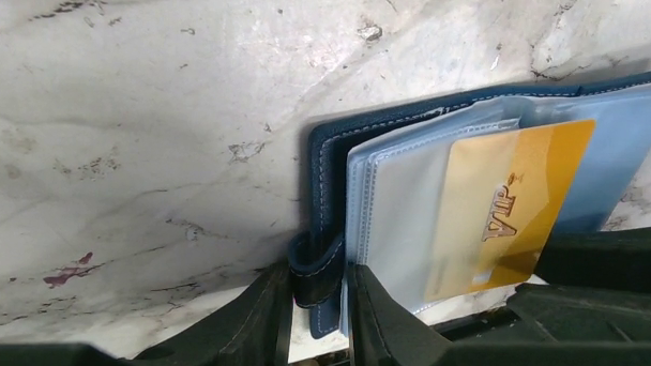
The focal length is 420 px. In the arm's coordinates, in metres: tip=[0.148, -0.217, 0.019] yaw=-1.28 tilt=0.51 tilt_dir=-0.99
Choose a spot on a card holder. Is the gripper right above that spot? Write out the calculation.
Card holder: pixel (326, 151)
Going straight down, the gripper lands at: (319, 272)
Error right in the picture ≈ 0.004 m
Error up in the picture ≈ 0.049 m
Picture right, in the arm's axes = (cos(yaw), sin(yaw)) = (cos(-1.28), sin(-1.28)) = (0.287, -0.958)
Picture up, in the arm's axes = (-sin(yaw), cos(yaw)) = (0.958, 0.287)
Move = error right · picture right + error up · picture up = 0.004 · (0.287, -0.958) + 0.049 · (0.958, 0.287) = (0.048, 0.010) m
Target = tip + move = (0.148, -0.217) + (0.048, 0.010) = (0.196, -0.207) m
Length of the move = √(0.048² + 0.010²) = 0.049 m
Lined up (within 0.02 m)? 0.049 ≥ 0.02, so no
